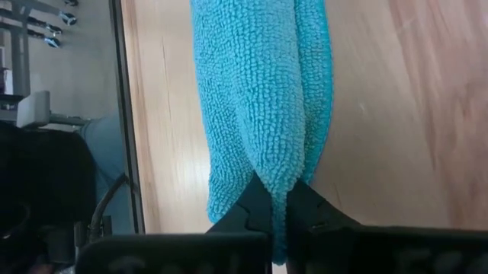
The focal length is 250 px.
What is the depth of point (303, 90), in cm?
10.6
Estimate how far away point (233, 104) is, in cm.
10.6
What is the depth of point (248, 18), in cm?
9.9
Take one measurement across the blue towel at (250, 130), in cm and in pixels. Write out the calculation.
Physical size ≈ 5.5 cm
Edge pixels: (206, 133), (328, 127)
Size in the image = sqrt((328 - 206)^2 + (133 - 127)^2) = 122 px
